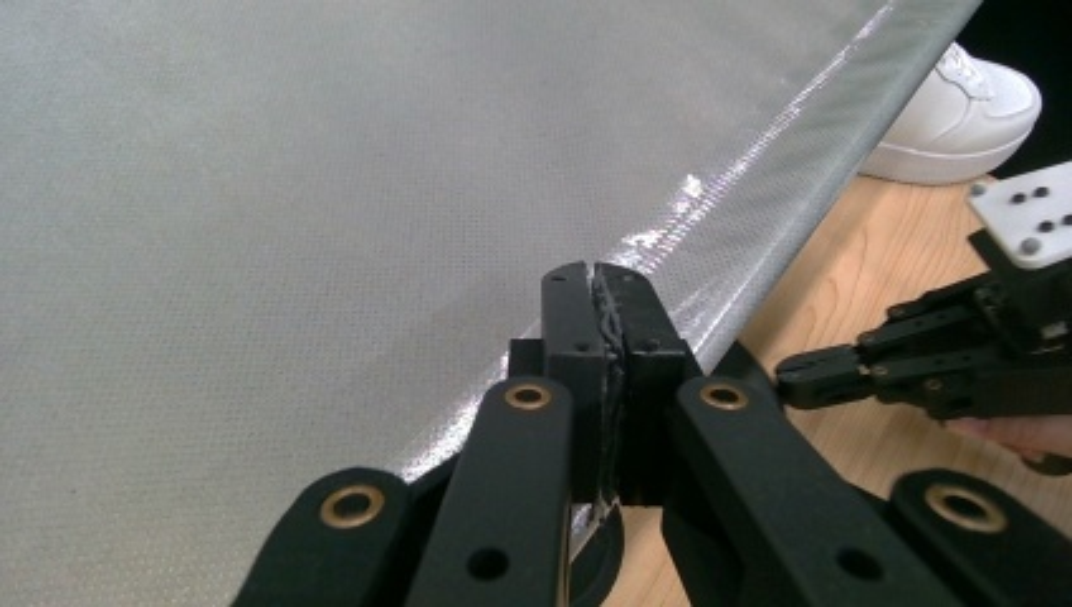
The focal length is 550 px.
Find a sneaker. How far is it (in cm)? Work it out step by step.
Location: (959, 132)
Opposite edges: (920, 183), (1005, 67)
Apparent size = sqrt((1005 - 920)^2 + (183 - 67)^2) = 144 px
Physical size: about 10.9 cm
Distance from the camera = focal length * physical size / apparent size = 550 * 10.9 / 144 = 41.6 cm
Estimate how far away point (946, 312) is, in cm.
26.4
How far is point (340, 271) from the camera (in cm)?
13.7
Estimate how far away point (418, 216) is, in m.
0.153
